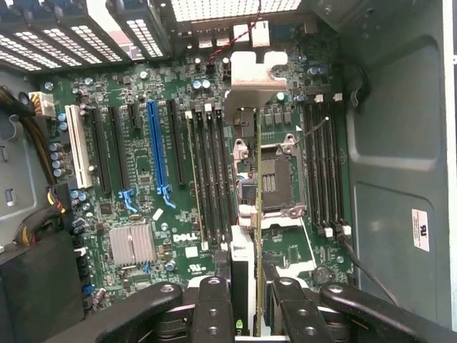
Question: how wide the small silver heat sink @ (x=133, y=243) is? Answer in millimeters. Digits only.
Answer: 46

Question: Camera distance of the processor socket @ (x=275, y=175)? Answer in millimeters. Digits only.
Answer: 310

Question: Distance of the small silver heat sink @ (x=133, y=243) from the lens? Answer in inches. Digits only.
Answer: 11.9

